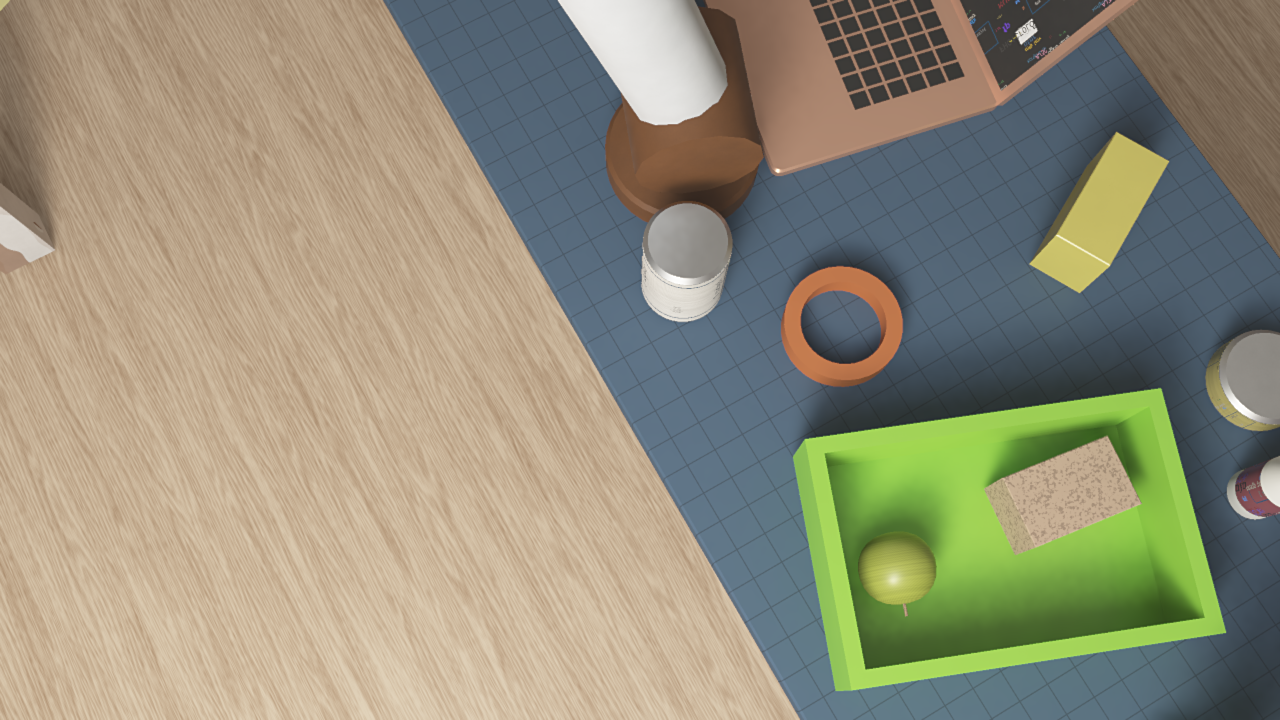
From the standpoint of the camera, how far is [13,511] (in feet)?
5.774

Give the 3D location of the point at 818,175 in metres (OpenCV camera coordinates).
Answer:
(0.166, -0.172, 1.152)

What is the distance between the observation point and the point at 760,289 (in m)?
1.122

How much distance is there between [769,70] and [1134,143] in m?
0.333

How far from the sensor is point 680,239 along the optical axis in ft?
3.336

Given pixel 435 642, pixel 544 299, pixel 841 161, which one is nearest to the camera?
pixel 841 161

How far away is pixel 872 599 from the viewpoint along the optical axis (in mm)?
1047

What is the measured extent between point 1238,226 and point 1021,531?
37.7 cm

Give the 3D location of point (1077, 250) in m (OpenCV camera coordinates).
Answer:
(0.376, -0.094, 1.062)

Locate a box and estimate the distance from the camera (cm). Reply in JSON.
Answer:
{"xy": [1061, 495], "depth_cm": 101.4}

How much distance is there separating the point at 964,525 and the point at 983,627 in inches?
3.40

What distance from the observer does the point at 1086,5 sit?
3.504 feet

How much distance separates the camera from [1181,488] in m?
1.002

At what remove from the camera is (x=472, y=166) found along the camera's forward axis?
190.9cm

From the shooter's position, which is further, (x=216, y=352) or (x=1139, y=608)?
(x=216, y=352)

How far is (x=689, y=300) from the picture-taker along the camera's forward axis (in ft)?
3.444

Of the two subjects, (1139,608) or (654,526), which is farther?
(654,526)

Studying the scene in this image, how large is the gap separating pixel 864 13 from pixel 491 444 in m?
0.873
